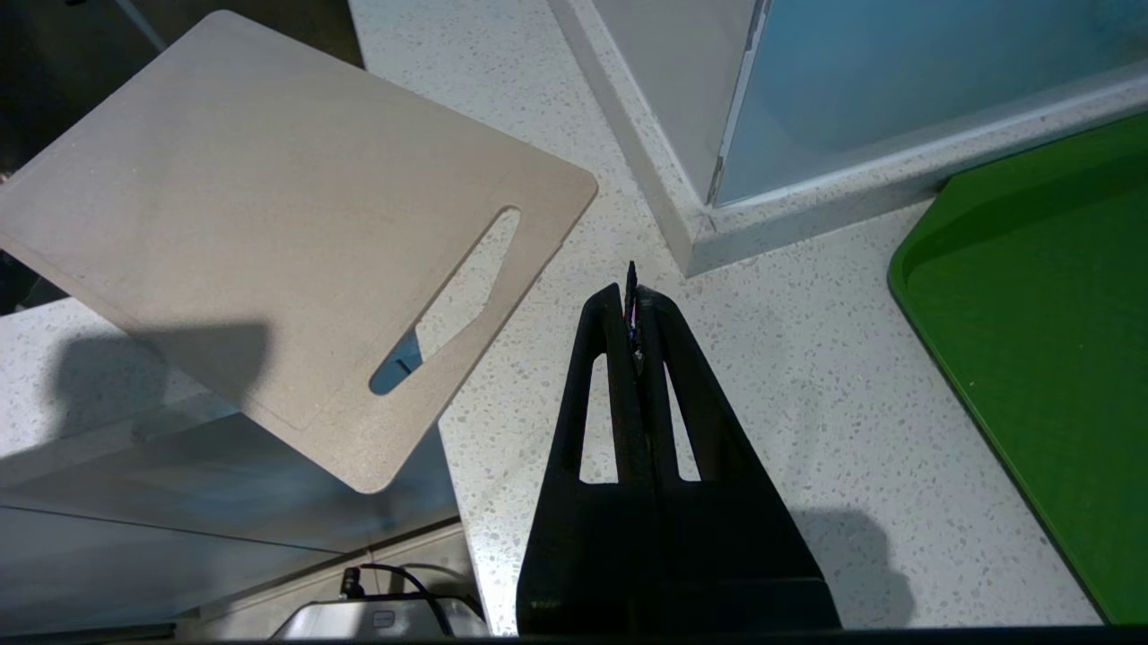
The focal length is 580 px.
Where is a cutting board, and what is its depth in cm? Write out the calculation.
Location: (268, 224)
Opposite edges: (177, 367), (376, 77)
Apparent size = √((376 − 177)² + (367 − 77)²) = 352 px
Actual size ≈ 24.6 cm
Depth = focal length × actual size / apparent size = 580 × 24.6 / 352 = 40.5 cm
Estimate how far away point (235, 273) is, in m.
0.369
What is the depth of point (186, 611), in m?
1.065
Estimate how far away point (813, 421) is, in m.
0.320
